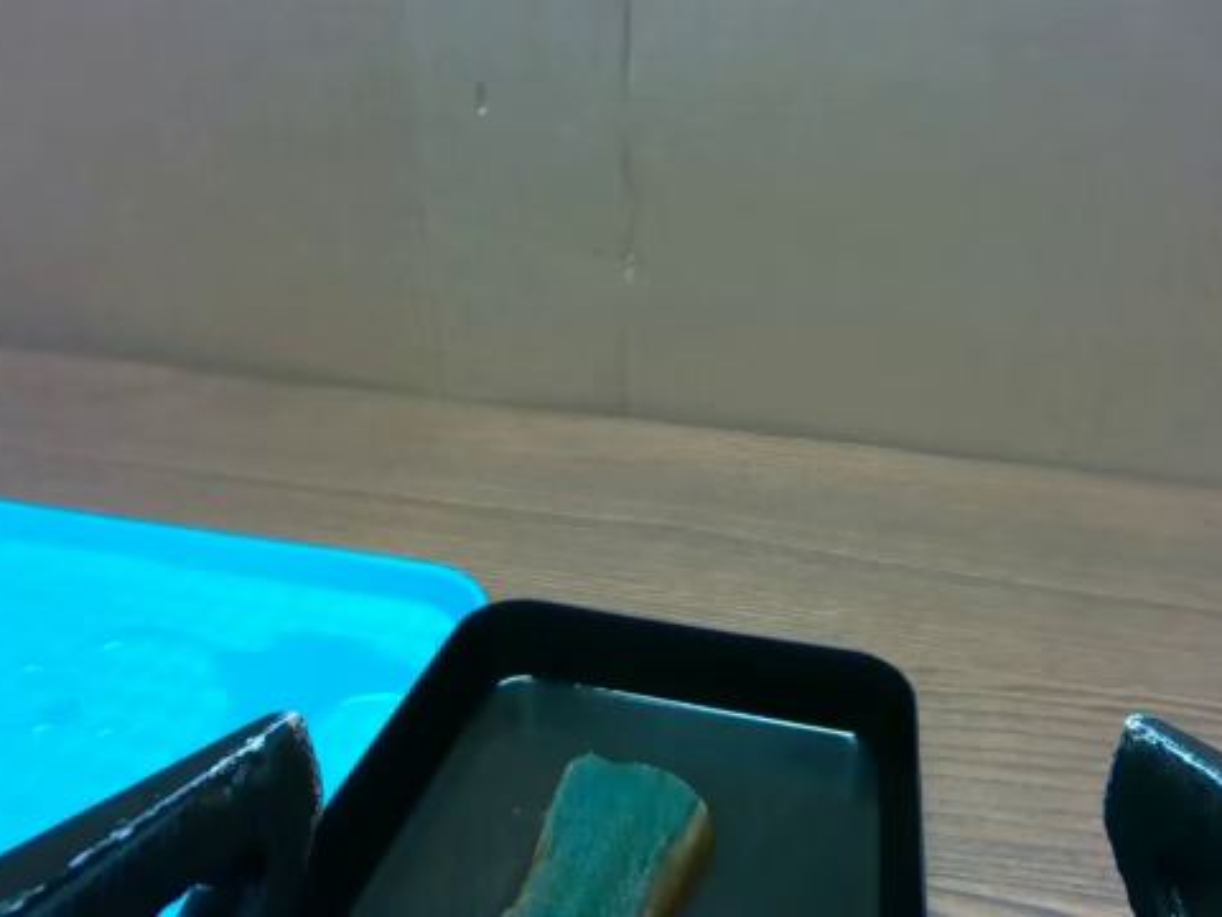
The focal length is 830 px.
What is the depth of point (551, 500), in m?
0.525
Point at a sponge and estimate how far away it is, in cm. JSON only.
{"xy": [627, 839], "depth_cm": 26.2}
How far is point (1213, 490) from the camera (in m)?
0.587
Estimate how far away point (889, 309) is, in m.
0.583
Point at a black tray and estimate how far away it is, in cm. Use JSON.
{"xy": [770, 717], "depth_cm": 35.0}
